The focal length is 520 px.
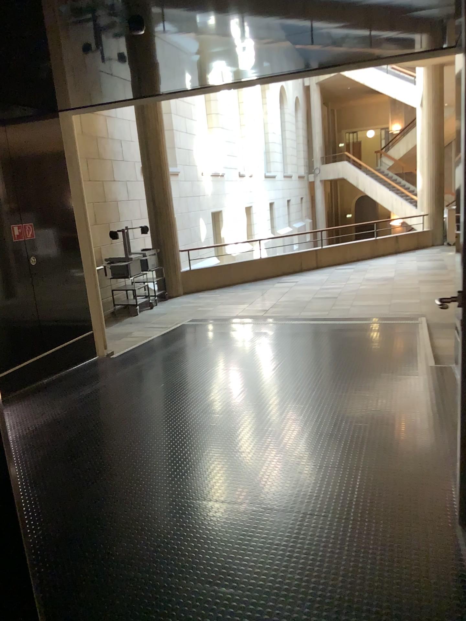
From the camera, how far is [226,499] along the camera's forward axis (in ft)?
9.09

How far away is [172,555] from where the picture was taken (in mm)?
2316

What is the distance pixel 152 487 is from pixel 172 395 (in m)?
1.48

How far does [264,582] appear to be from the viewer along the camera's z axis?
2107 millimetres

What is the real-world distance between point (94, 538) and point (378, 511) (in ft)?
4.55

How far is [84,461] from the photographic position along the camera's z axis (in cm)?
333

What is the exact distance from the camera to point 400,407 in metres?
3.81

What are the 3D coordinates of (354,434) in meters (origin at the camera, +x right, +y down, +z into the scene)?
(0.83, 0.88, 3.49)

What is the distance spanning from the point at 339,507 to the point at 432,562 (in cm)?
55

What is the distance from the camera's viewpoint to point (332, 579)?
81.9 inches

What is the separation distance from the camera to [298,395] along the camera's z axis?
14.0ft

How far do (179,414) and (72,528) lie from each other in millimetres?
1575

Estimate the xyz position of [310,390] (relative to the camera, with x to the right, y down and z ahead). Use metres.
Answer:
(0.66, 0.73, 4.34)

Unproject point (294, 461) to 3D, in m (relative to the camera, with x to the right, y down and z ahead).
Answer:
(0.38, 0.97, 3.20)

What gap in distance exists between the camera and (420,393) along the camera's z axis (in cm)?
402

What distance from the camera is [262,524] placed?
2.52 metres

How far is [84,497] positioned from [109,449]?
664mm
